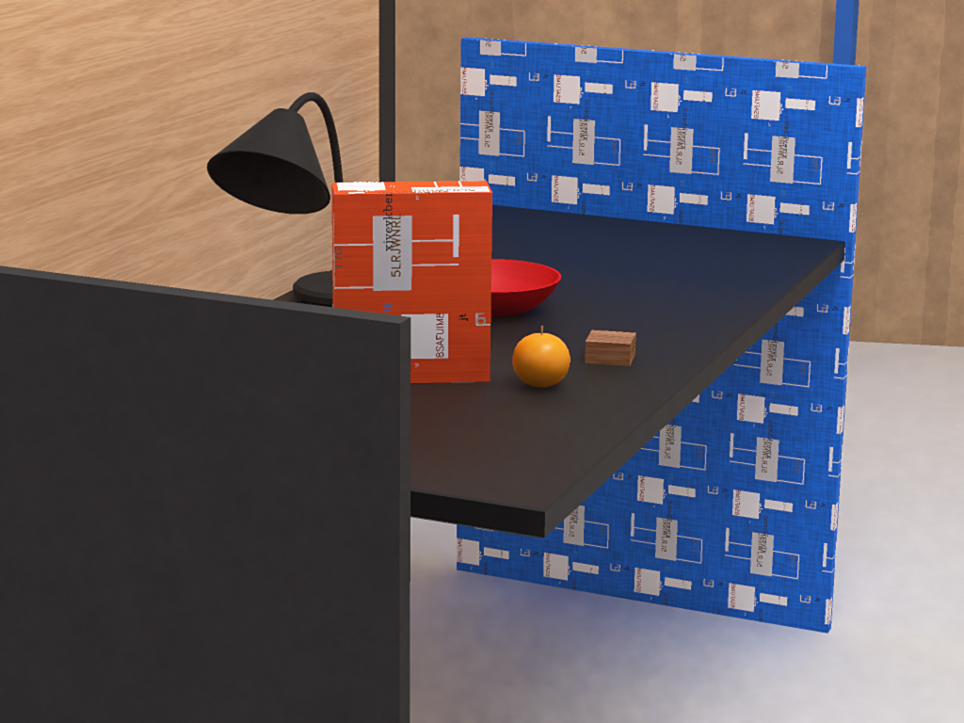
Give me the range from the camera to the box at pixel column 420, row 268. 2.40 m.
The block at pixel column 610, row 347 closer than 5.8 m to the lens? Yep.
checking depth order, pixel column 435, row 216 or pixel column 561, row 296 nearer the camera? Pixel column 435, row 216.
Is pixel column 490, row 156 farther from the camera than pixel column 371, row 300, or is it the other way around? Pixel column 490, row 156.
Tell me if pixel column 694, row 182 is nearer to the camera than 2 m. Nope.
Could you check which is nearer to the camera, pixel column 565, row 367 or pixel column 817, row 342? Pixel column 565, row 367.
